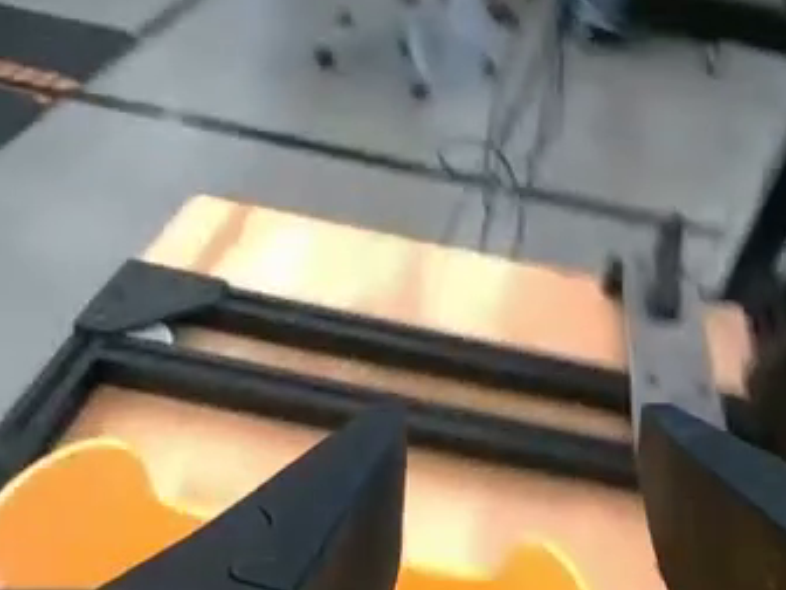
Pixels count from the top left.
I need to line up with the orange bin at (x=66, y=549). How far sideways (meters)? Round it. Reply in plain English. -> In the left-right direction, the orange bin at (x=66, y=549) is displaced from the claw by 0.15 m to the left.
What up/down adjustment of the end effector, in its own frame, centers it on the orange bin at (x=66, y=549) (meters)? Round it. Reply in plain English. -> The gripper's vertical error to the orange bin at (x=66, y=549), expressed in its own frame, is 0.11 m down.
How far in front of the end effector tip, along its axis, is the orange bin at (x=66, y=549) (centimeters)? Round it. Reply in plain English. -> To be level with the orange bin at (x=66, y=549), the gripper must still advance 12 cm.
